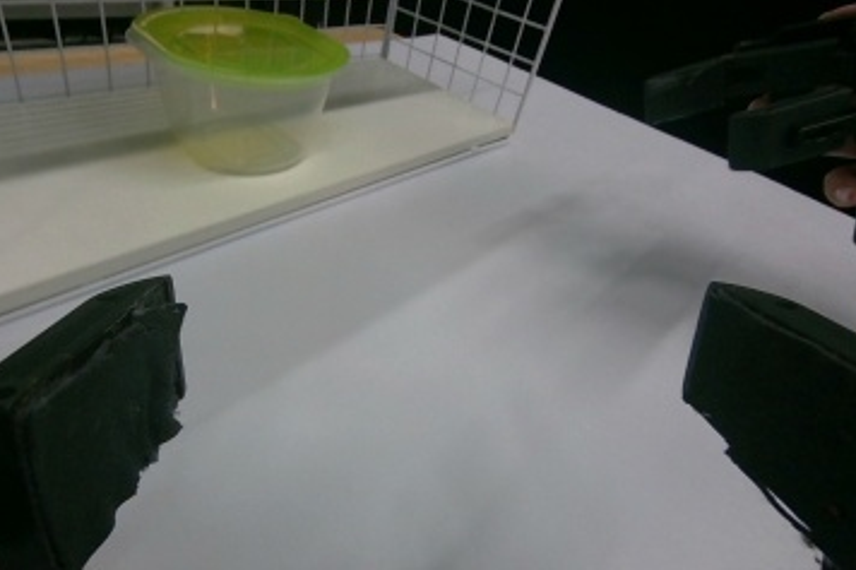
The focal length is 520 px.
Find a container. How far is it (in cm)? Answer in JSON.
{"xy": [258, 135], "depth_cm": 27.4}
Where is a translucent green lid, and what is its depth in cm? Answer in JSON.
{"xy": [248, 46], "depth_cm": 30.3}
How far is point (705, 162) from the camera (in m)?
0.49
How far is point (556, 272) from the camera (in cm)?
30.0
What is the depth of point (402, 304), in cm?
25.3
